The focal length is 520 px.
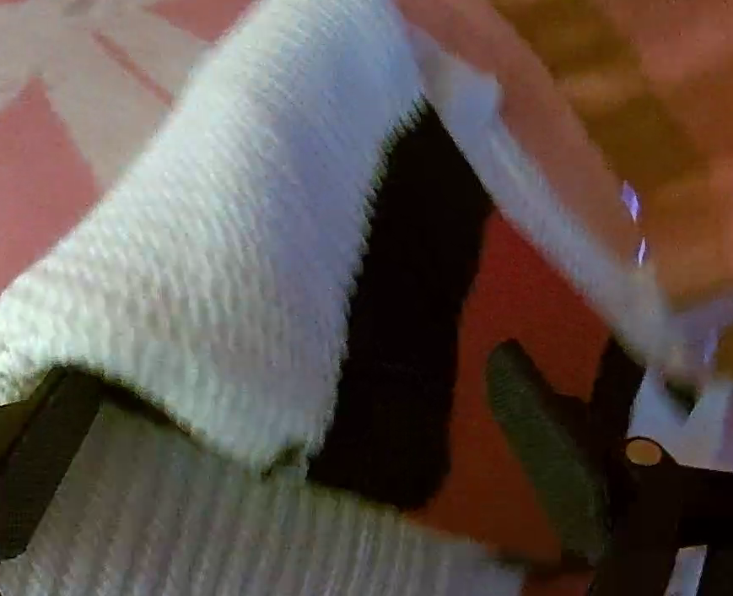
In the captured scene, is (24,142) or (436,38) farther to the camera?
(436,38)

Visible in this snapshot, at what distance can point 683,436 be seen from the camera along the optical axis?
35.9 cm

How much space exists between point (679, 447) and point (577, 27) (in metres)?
0.321

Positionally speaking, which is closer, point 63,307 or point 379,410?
point 63,307

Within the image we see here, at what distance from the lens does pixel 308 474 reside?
147mm

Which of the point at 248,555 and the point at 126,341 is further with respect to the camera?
the point at 248,555

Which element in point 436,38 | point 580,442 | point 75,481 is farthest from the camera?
point 436,38

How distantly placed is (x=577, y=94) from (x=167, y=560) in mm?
350

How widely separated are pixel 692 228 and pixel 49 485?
1.386ft

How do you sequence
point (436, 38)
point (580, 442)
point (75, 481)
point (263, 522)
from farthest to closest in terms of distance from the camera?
point (436, 38)
point (263, 522)
point (75, 481)
point (580, 442)

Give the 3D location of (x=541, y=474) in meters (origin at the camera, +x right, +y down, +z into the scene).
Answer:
(0.033, 0.034, 0.091)

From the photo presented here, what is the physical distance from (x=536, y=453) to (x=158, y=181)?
0.107 meters

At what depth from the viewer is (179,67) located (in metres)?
0.152

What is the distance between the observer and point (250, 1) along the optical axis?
178 millimetres

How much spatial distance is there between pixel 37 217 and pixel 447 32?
22.7cm

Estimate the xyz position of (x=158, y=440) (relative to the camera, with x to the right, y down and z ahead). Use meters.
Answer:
(-0.052, 0.038, 0.123)

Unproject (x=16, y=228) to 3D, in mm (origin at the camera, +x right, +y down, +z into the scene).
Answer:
(-90, -15, 111)

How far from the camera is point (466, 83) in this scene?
237mm

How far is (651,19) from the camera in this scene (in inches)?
9.58

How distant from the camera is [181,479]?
124 millimetres

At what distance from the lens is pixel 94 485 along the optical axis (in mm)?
110

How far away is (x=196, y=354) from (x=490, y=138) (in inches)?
7.69

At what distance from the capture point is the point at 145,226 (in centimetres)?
11.1
